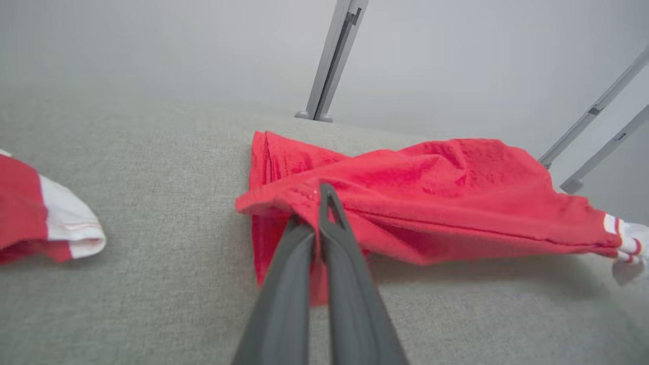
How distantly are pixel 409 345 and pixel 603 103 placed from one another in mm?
1330

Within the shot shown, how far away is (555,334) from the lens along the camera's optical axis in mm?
196

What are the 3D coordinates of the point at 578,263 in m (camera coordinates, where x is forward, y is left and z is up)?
(0.276, -0.295, -0.102)

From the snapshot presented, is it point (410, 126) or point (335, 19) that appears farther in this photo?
point (410, 126)

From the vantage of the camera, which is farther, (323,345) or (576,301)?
(576,301)

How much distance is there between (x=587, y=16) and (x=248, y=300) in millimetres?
1093

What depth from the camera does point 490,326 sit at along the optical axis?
182 mm

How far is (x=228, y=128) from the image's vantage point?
0.287 meters

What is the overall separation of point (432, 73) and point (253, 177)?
0.648 m

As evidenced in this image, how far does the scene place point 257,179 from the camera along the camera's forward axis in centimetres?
21.3

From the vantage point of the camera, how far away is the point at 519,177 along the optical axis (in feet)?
0.941

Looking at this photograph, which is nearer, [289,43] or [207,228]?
[207,228]

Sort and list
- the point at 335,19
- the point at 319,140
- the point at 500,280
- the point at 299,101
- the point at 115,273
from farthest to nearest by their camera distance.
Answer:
the point at 299,101
the point at 335,19
the point at 319,140
the point at 500,280
the point at 115,273

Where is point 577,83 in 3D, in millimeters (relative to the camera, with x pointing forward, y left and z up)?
(828, -881, 318)

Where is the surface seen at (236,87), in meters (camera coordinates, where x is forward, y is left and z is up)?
(0.587, 0.205, 0.207)

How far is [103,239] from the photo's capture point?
0.432ft

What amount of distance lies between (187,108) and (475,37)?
70.9cm

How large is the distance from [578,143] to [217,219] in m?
1.435

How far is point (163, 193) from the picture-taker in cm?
18.7

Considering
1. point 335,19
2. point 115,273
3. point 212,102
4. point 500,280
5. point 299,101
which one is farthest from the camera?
point 299,101

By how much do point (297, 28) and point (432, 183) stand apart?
0.459 m

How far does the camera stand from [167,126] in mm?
259

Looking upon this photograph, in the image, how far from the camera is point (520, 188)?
272 mm
